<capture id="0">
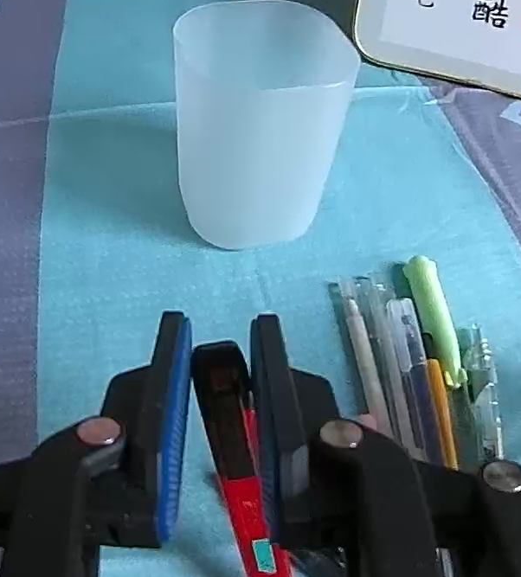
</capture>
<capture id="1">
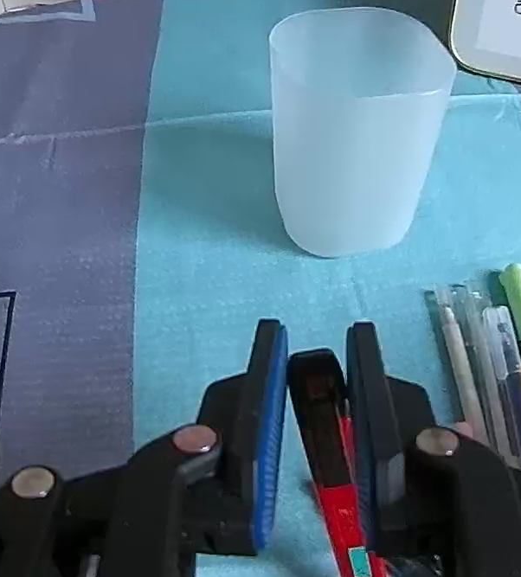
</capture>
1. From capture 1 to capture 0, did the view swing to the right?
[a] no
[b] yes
[b]
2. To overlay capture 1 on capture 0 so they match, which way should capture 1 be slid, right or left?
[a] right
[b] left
[b]
